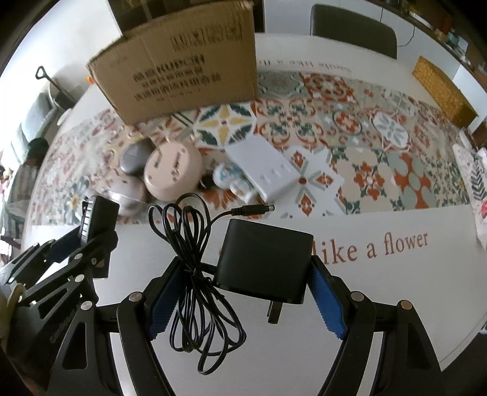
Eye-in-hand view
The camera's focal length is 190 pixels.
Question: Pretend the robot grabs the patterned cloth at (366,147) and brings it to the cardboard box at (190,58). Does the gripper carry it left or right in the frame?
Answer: left

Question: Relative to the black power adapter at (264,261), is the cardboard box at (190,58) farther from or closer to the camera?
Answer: farther

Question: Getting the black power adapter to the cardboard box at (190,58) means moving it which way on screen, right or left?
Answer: left

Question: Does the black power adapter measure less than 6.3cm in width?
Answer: Yep

